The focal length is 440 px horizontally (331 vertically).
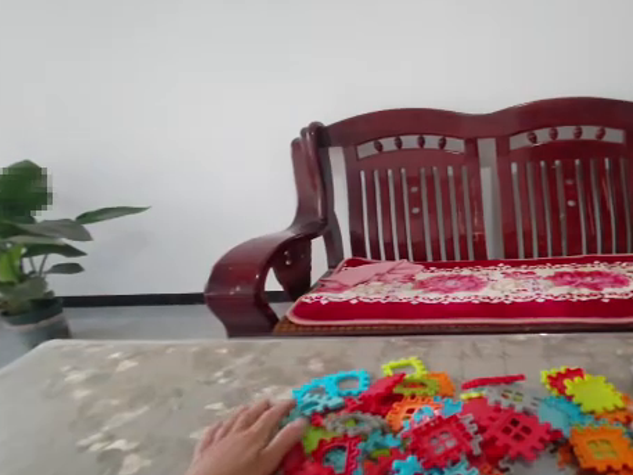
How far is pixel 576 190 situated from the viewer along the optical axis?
1.216 m

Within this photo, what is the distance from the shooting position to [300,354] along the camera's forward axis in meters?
0.676

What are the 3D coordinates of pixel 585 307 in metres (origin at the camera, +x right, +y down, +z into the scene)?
(0.568, 0.205, 0.835)

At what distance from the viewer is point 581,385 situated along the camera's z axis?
0.446 m

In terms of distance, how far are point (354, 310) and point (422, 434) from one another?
62.3 centimetres

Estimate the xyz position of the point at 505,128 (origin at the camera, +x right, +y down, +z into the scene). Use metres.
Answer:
(0.591, -0.463, 1.275)

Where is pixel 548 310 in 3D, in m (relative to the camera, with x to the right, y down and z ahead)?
(0.489, 0.212, 0.855)

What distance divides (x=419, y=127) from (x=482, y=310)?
0.815m

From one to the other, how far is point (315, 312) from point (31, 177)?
4.149 feet

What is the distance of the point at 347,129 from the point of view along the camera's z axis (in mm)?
1463

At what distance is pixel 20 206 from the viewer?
1.876 meters

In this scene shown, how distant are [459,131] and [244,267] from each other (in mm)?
851

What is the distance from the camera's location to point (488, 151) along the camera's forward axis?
4.260 ft

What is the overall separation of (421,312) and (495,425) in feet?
1.897

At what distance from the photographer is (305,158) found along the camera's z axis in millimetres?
1397

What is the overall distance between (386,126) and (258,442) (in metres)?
1.230

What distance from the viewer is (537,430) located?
37.4cm

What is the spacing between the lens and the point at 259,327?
1.070 m
